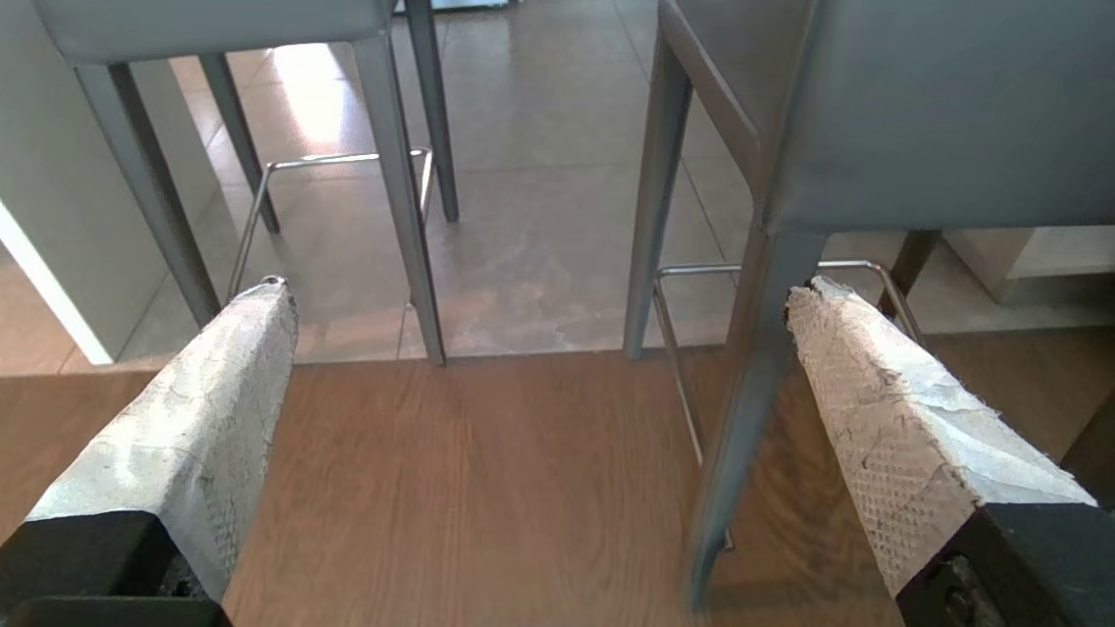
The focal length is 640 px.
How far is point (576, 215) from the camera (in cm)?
131.7
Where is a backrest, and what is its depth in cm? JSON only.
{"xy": [119, 15], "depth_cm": 65.0}
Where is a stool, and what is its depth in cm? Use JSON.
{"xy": [907, 88], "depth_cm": 32.3}
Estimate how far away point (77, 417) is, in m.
1.00
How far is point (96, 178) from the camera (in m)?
1.06
